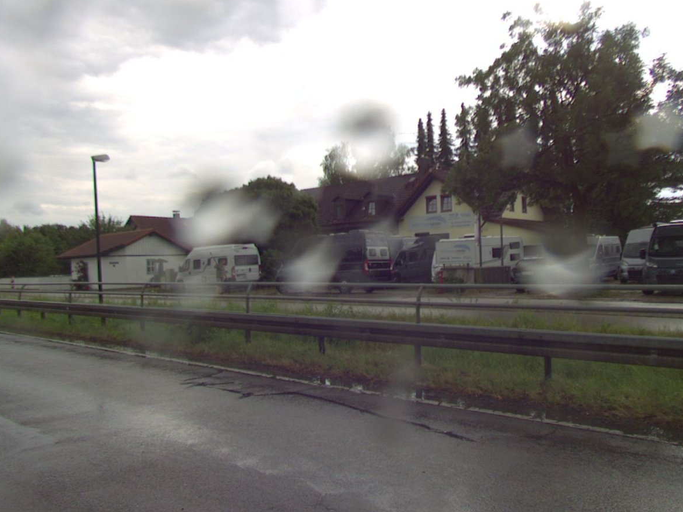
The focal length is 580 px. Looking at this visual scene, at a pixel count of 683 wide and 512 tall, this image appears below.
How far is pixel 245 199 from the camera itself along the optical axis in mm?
35775

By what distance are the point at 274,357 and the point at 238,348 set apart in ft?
4.18

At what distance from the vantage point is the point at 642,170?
1772 centimetres

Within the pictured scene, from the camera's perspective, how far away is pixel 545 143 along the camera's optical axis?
62.6 feet

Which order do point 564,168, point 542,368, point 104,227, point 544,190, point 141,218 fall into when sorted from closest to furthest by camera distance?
1. point 542,368
2. point 564,168
3. point 544,190
4. point 104,227
5. point 141,218

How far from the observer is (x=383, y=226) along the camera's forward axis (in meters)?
39.8

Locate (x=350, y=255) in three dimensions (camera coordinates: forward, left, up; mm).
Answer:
(27988, -435, 19)

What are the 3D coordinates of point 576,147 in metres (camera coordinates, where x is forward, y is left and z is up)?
(21.01, -8.55, 3.84)

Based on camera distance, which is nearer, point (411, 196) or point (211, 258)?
point (211, 258)

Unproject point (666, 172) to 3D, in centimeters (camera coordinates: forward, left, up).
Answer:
(1843, -1039, 257)

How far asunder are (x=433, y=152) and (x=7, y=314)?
4241cm

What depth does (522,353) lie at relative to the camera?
708 cm

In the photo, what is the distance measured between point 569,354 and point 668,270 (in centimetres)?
1501

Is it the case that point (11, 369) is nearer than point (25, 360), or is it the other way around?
point (11, 369)

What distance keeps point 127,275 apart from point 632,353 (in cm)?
4505

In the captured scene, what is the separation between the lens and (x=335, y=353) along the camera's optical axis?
30.2ft

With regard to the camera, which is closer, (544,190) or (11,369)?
(11,369)

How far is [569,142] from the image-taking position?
2116 cm

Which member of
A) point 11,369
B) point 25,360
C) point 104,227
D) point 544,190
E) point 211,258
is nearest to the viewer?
point 11,369

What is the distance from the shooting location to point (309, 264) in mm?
28591

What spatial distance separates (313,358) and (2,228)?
7587 centimetres

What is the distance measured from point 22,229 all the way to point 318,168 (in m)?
34.9

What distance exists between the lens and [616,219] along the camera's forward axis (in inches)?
1880
